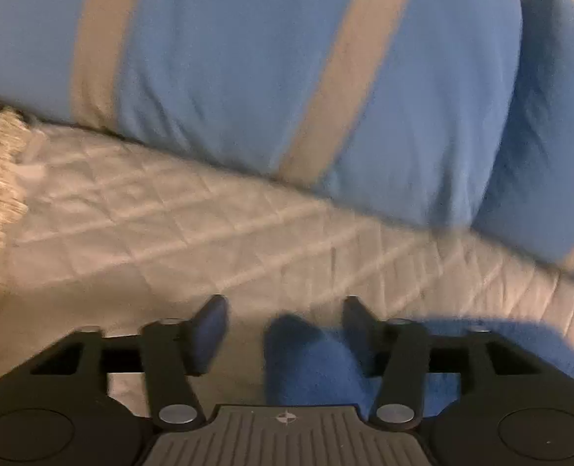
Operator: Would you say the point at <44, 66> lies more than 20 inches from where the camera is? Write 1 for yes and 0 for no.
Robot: 0
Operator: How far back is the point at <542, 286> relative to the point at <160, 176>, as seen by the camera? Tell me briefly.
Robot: Around 3.0 inches, I think.
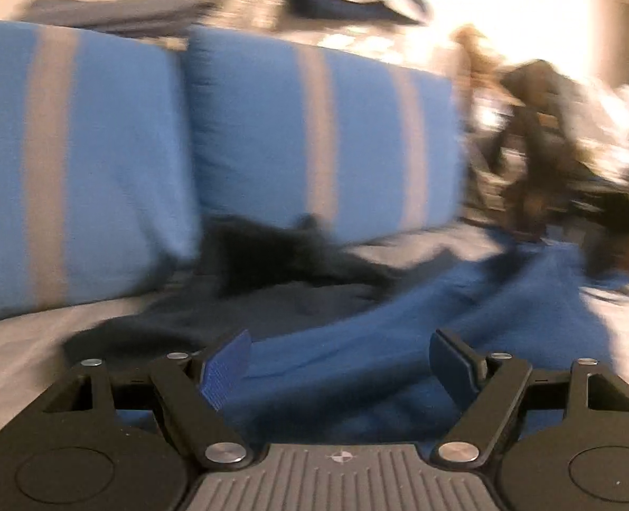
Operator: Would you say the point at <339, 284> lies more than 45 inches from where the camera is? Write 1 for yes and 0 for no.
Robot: 0
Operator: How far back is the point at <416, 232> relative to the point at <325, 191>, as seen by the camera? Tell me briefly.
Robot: Around 6.7 inches, I think.
